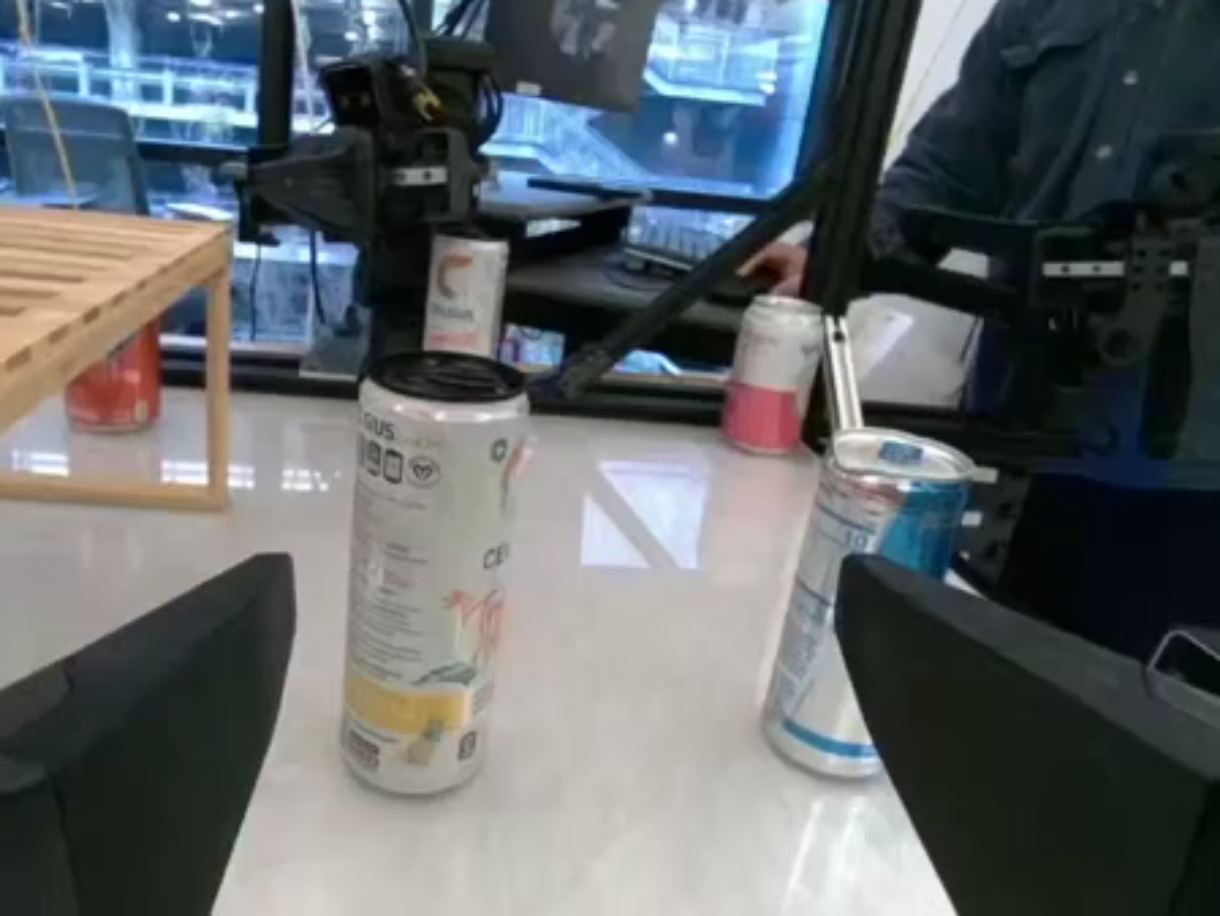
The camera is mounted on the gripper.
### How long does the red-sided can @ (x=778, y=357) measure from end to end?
~12.3 cm.

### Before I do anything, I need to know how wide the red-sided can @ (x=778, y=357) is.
~6.2 cm.

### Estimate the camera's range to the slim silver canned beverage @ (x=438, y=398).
~27.5 cm.

